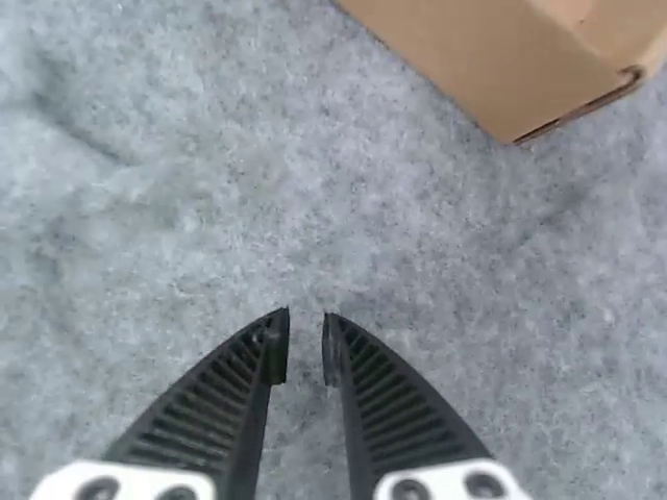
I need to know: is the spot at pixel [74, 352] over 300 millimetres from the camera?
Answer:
no
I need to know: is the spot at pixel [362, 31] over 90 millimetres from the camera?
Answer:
yes
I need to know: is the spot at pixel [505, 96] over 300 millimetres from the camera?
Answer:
no
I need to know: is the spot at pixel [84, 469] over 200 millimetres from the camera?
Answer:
no
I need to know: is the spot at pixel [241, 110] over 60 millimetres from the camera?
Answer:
yes
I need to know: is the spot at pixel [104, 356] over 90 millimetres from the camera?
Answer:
yes
